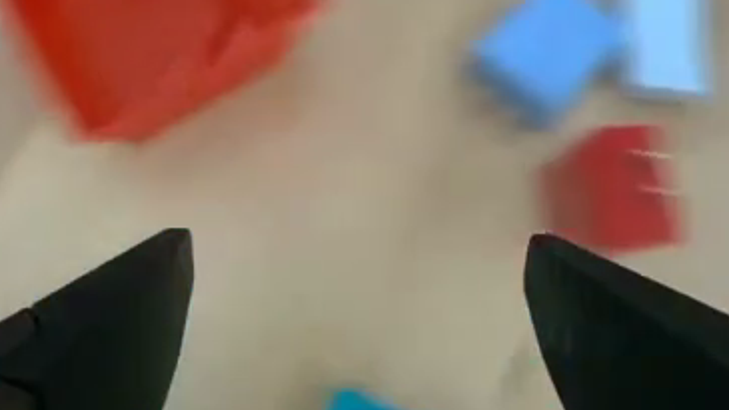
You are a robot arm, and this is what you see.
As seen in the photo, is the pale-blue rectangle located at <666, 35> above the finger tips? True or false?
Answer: True
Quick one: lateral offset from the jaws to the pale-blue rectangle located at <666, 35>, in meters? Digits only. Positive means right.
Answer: 0.161
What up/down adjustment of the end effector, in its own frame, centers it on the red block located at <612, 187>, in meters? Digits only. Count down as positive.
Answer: 0.038
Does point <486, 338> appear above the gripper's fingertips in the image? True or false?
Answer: False
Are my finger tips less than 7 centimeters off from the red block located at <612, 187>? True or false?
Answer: False
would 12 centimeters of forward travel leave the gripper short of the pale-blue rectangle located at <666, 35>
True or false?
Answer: True
